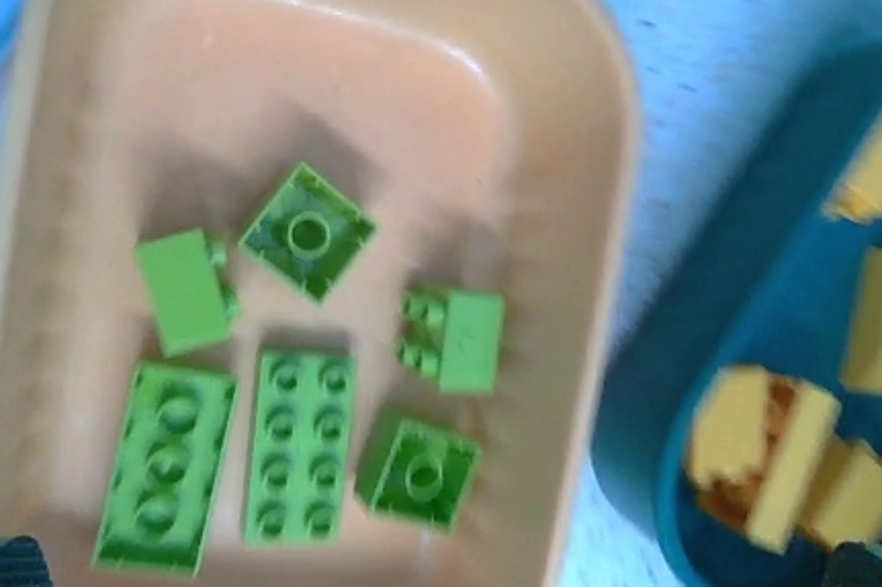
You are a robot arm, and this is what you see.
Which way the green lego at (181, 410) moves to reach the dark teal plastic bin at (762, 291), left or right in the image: right.
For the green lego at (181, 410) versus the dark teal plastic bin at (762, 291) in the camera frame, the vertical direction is down.
